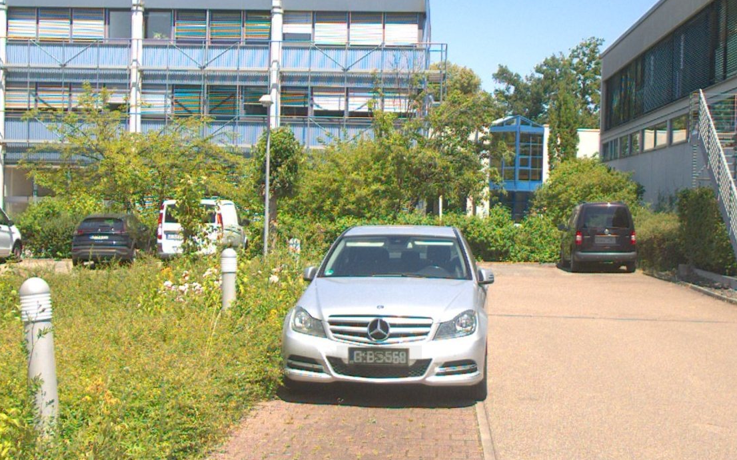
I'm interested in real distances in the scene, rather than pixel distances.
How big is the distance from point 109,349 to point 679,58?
35261 mm

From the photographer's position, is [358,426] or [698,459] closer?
[698,459]

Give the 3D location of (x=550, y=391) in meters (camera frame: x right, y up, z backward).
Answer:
(1.65, -1.39, -9.76)

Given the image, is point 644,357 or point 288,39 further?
point 288,39

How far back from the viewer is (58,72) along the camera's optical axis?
152 ft

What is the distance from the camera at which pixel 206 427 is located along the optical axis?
703cm

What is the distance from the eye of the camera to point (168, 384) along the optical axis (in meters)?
7.12

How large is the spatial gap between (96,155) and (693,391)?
1190 inches

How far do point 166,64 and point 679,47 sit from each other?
21110 mm

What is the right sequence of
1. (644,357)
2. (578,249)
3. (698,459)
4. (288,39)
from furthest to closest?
(288,39), (578,249), (644,357), (698,459)

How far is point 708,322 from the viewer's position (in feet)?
54.9

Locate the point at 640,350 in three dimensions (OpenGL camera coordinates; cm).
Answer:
(327, -138, -1302)

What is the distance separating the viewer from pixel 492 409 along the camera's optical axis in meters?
8.83

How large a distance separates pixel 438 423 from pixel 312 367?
125 cm

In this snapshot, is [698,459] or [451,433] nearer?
[698,459]

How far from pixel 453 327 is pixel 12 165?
4103 centimetres

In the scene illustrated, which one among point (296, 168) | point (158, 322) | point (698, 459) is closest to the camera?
point (698, 459)

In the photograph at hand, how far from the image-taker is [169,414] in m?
6.61

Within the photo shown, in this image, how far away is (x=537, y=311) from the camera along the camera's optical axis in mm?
18296

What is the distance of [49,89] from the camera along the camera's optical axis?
152 ft

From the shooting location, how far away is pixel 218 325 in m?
9.69

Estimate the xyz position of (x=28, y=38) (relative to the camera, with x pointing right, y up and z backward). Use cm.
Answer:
(-1474, 794, -4639)

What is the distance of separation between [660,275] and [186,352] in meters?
21.2
